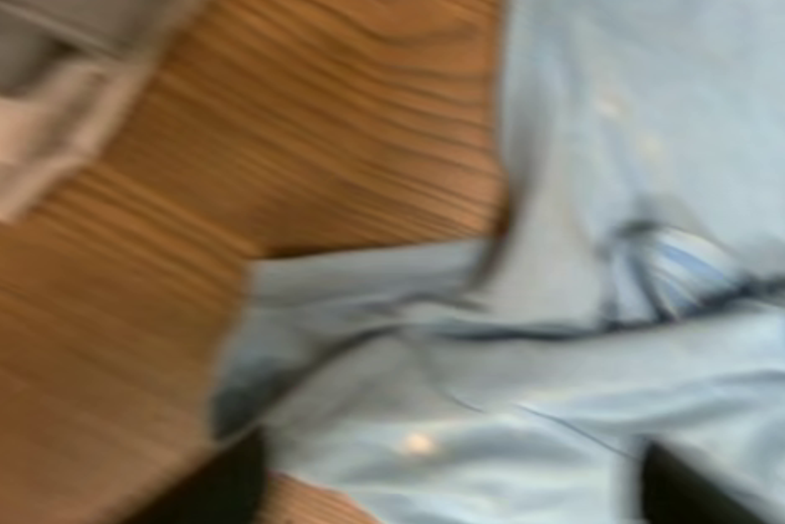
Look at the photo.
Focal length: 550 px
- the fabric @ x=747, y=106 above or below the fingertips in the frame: above
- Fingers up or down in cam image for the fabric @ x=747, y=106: up
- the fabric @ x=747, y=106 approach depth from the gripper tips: 173 mm
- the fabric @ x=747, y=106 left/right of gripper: right
